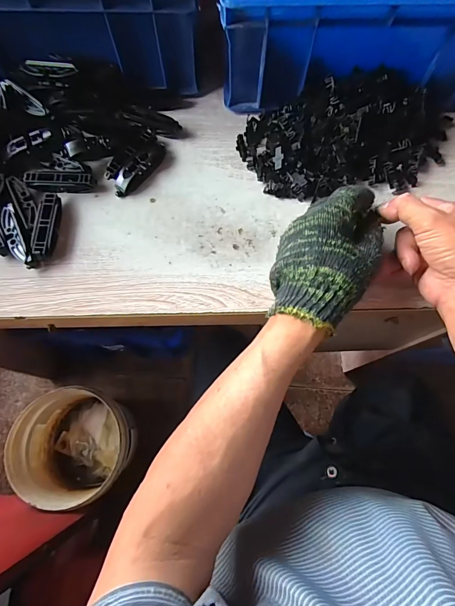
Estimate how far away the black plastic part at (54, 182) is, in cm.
39.6
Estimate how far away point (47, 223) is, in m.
0.370
